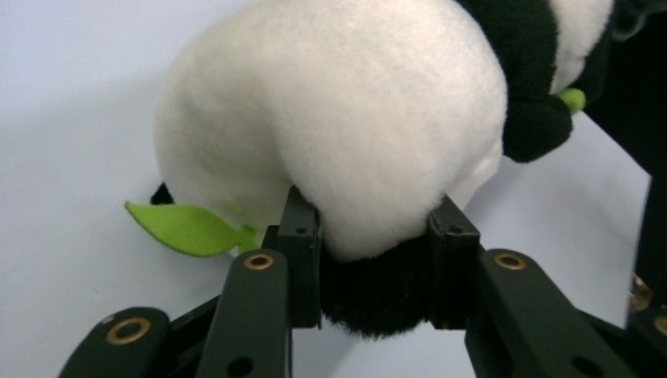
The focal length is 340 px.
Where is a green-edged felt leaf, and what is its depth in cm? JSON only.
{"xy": [184, 226], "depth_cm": 12.1}
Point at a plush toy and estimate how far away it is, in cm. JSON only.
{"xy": [357, 100], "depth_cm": 7.9}
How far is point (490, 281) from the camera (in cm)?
6.5
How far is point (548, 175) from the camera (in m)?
0.345
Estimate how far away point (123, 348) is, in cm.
5.2
